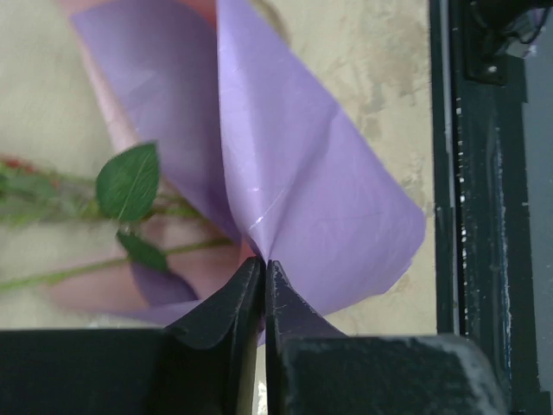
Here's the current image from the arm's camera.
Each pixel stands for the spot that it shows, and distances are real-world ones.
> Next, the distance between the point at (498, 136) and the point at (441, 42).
roughly 14.5 centimetres
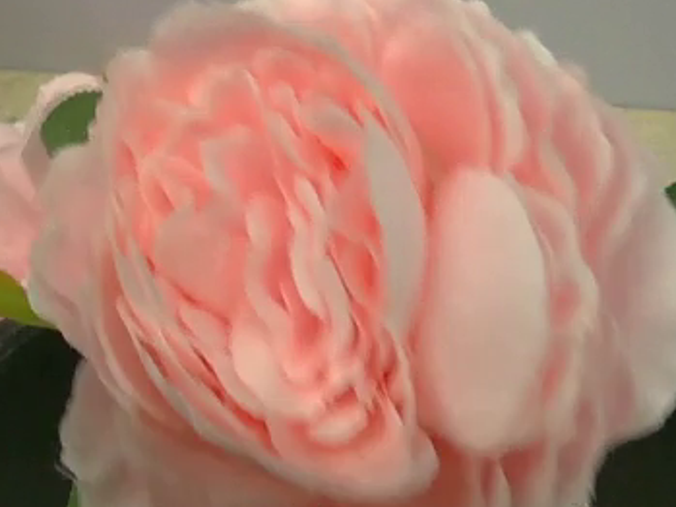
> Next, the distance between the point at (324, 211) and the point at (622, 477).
roughly 7.1 centimetres
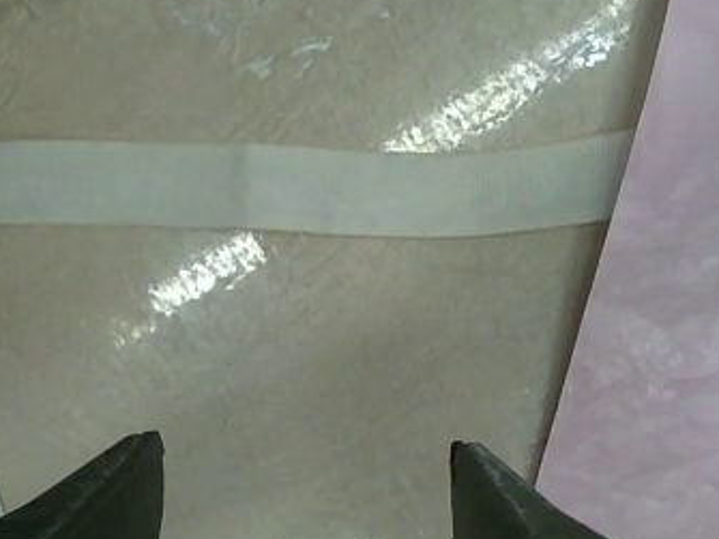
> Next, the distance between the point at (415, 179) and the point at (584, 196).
roughly 5.1 centimetres
